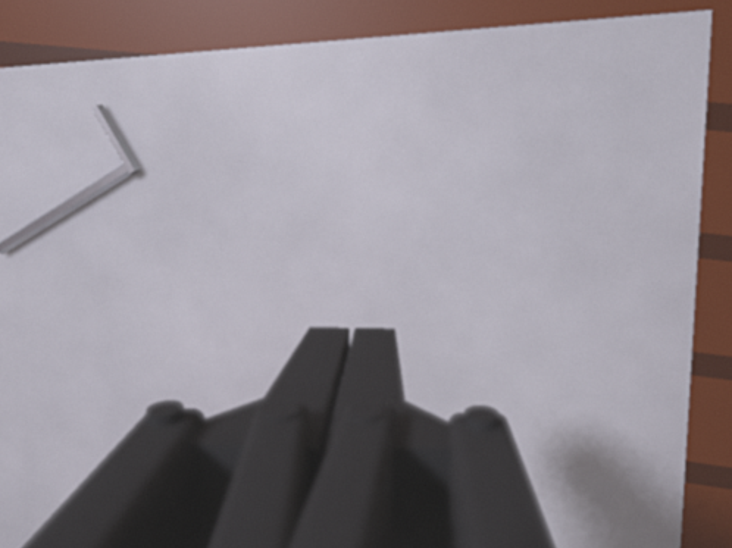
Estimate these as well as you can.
Based on the wrist camera, what up or down move of the end effector aligns it with the hex key at <83, 194>? No need to be exact. Tell me briefly.

Approximately 2 cm up.

How should I move, left or right, to get my gripper in line with the hex key at <83, 194>? Tell me briefly.

From what I can see, left.

The spot at pixel <305, 58> — how much sideways and how much up or down to line up? No need to be exact. Answer in a sentence.

Move 2 cm left and 7 cm up.

How far ahead of your fingertips is the hex key at <83, 194>, counting only the way the gripper faces? No need to be exact. Tell me briefly.

Around 12 cm to go.

